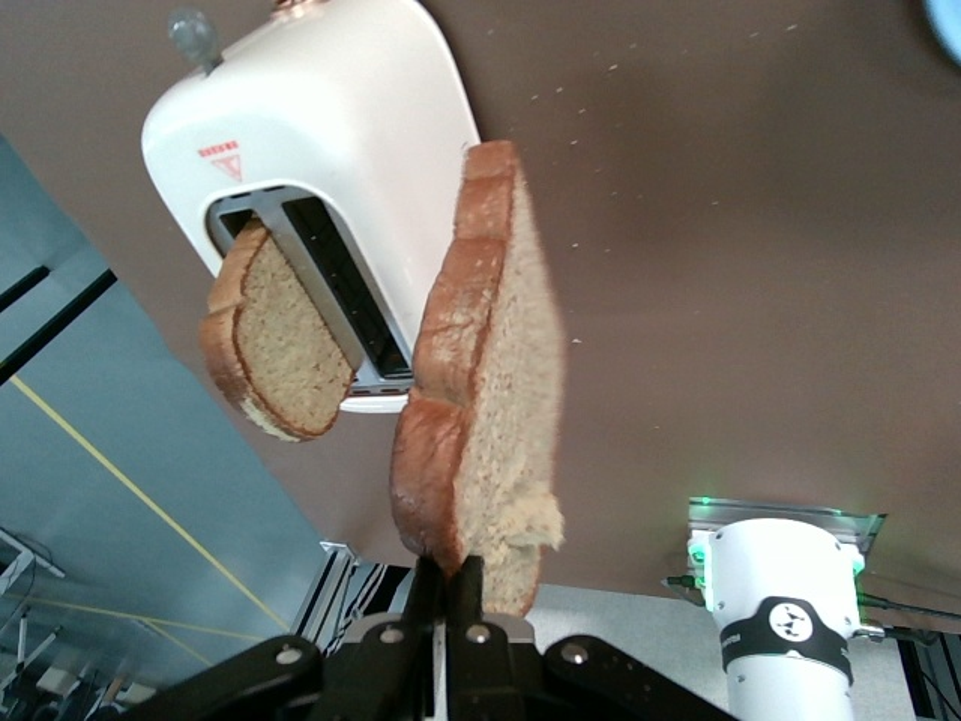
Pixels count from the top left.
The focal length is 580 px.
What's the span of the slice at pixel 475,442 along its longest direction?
My estimate is 12.1 cm.
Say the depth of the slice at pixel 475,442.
I'd say 14.3 cm.
